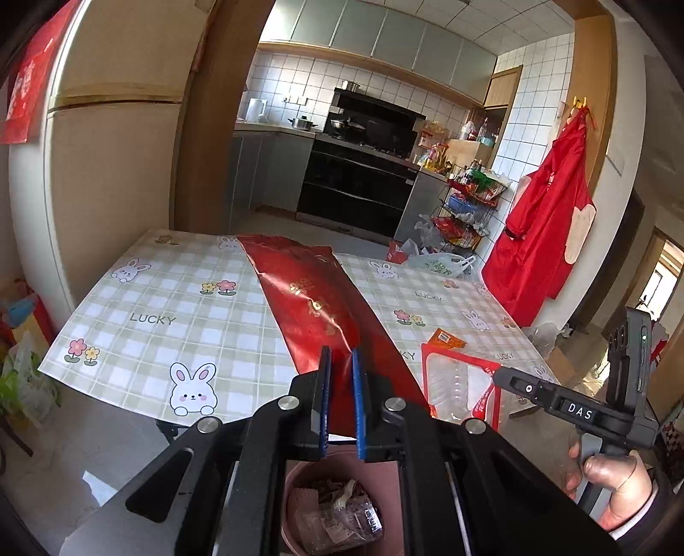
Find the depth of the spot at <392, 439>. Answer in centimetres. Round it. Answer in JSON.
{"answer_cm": 6}
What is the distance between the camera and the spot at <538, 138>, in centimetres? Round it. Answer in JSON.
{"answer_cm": 110}
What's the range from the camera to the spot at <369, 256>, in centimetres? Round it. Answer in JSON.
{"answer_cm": 209}
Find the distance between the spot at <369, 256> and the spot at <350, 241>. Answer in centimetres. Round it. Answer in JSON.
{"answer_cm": 27}
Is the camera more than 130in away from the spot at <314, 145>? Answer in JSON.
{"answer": false}
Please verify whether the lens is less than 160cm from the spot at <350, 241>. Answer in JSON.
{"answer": false}
